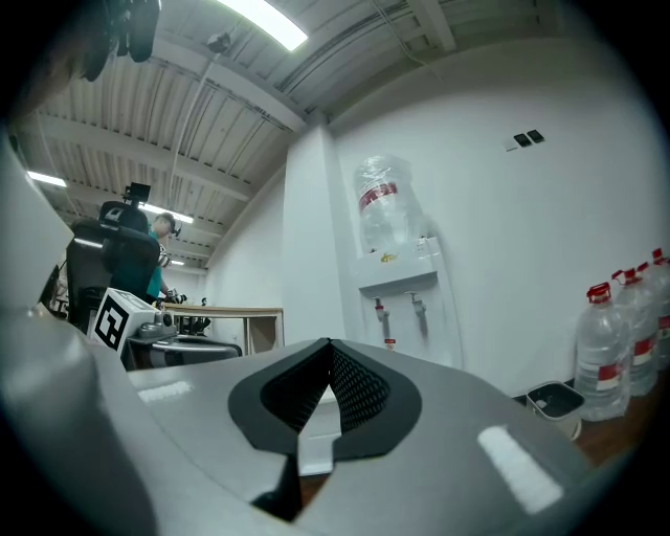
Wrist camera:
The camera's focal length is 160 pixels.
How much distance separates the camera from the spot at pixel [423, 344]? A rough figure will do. 39 centimetres
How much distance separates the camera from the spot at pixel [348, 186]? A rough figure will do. 123 centimetres
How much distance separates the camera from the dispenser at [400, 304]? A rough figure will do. 46 centimetres
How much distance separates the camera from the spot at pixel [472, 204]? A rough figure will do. 65 centimetres
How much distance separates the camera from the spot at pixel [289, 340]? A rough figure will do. 101 centimetres
